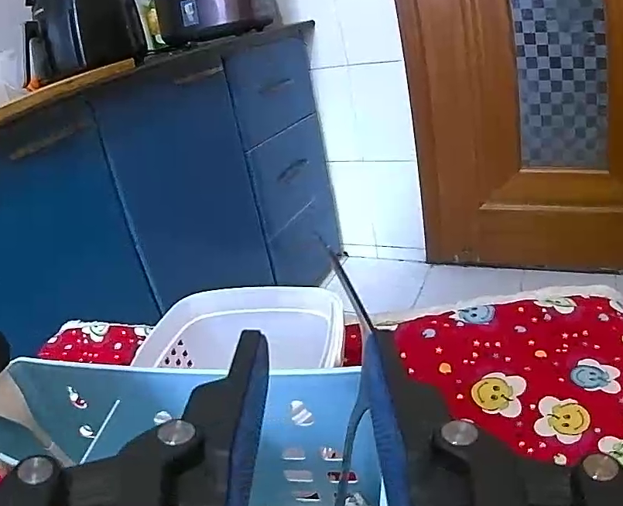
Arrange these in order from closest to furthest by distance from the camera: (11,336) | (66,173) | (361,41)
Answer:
(11,336), (66,173), (361,41)

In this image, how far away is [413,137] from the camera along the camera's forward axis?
1321 mm

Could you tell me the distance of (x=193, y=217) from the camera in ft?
3.146

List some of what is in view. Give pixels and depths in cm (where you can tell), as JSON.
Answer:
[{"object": "white basket", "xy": [251, 320]}, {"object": "red flowered cloth", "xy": [544, 383], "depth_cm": 29.9}, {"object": "thin dark-handled utensil", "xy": [351, 429], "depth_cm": 18.0}, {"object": "blue holder", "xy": [312, 469], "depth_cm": 20.8}]

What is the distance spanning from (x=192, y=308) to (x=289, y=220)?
37.71 inches

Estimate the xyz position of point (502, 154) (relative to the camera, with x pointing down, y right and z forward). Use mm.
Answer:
(-264, 522, 1202)

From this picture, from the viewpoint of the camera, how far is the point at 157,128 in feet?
2.749

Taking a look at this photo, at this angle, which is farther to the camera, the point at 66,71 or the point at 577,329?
the point at 66,71

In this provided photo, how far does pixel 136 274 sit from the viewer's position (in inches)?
32.70

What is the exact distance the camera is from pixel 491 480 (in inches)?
2.63

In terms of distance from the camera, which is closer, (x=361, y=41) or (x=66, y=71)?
(x=66, y=71)

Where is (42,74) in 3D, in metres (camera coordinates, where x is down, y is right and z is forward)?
(-0.380, -0.590, 0.861)

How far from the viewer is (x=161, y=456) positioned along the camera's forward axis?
0.238ft

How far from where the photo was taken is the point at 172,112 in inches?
34.14

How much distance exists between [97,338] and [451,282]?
3.747ft

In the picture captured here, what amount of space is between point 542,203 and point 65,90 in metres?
1.188

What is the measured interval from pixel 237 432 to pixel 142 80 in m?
0.837

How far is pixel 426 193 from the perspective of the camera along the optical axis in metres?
1.362
